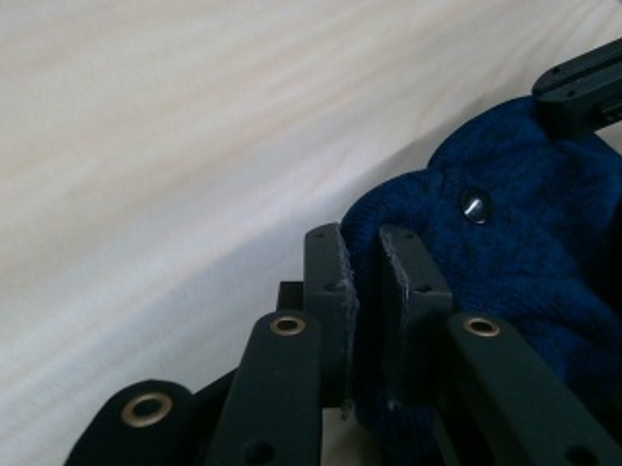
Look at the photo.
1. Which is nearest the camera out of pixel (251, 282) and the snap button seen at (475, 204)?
the snap button seen at (475, 204)
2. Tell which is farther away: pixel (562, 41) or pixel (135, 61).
pixel (562, 41)
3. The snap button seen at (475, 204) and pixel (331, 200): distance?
~7.1 centimeters
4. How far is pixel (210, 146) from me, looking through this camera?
~18.6 centimeters
